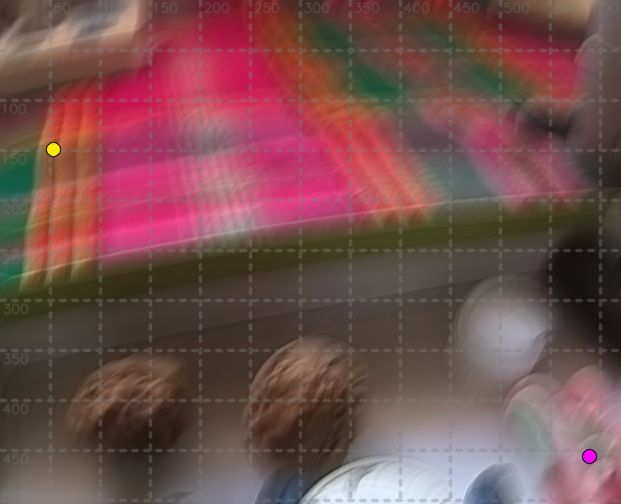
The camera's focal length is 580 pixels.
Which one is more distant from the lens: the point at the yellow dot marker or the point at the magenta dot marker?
That's the point at the yellow dot marker.
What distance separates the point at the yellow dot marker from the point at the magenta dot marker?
About 25.2 centimetres apart.
